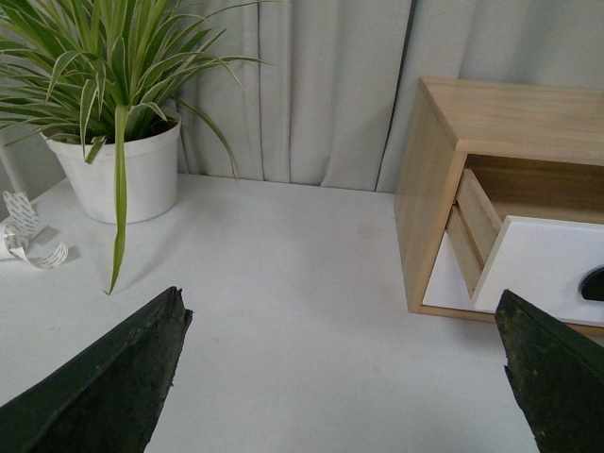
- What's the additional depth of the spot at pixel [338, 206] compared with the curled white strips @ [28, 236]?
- Approx. 5.0 inches.
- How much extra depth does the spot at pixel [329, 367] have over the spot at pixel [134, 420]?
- Approx. 11.6 inches.
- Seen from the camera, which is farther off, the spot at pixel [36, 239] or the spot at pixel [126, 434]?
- The spot at pixel [36, 239].
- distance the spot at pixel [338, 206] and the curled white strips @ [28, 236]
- Approx. 17.9 inches.
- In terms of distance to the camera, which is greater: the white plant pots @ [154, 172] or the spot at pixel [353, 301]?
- The white plant pots @ [154, 172].
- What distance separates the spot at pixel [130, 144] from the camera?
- Approx. 18.5 inches.
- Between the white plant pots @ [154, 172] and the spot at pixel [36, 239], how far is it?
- Approx. 7.2 inches.
